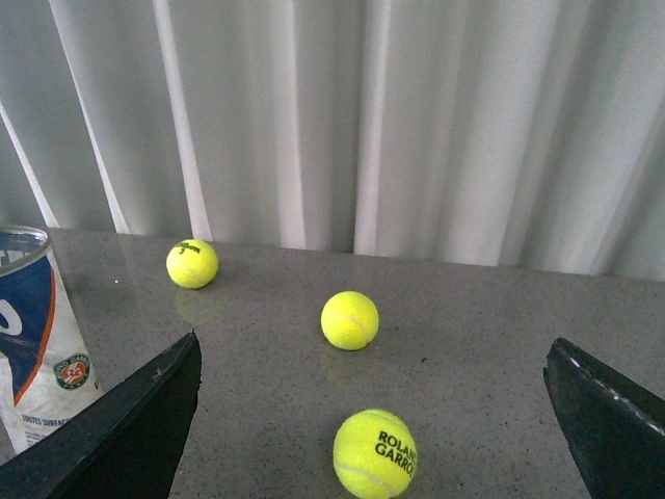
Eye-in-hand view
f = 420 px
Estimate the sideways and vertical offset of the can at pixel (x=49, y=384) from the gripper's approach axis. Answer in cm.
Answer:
Go 19.2 centimeters to the left and 13.6 centimeters down.
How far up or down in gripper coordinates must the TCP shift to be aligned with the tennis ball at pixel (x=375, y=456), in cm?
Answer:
Move 21.1 centimeters down.
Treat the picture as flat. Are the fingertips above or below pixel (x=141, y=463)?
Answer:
In the picture, the fingertips are above pixel (x=141, y=463).
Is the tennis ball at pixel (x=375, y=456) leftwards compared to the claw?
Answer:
no
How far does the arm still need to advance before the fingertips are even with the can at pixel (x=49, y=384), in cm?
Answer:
Close to 11.1 centimeters.
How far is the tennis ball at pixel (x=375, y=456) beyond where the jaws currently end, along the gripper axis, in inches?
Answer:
About 4.4 inches, forward only.
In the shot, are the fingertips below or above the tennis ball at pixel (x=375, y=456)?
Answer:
The fingertips appear above the tennis ball at pixel (x=375, y=456) in the shot.
